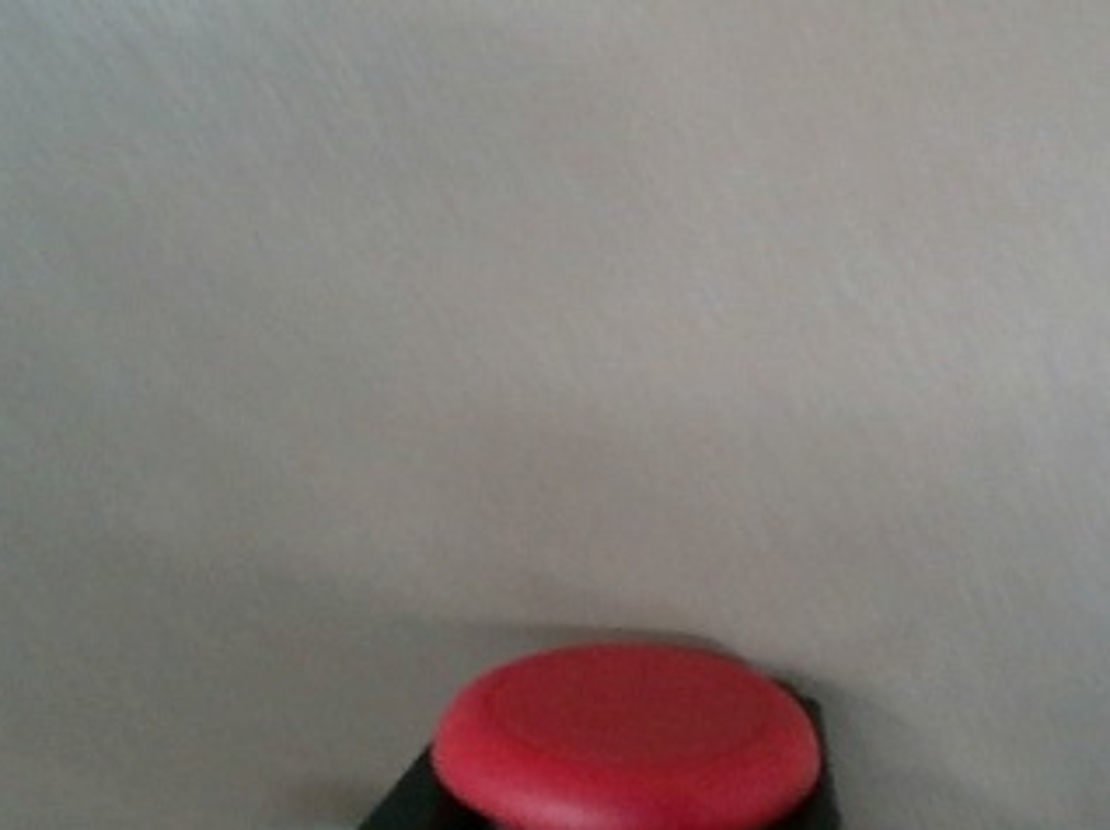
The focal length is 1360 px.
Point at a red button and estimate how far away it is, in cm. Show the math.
Location: (616, 758)
Opposite edges: (434, 761), (818, 761)
Apparent size = 818 - 434 = 384 px
True size ~ 3.8 cm
Distance = focal length * true size / apparent size = 1360 * 3.8 / 384 = 13.5 cm
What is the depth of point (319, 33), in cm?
14.9
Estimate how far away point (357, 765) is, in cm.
15.2
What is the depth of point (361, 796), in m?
0.15
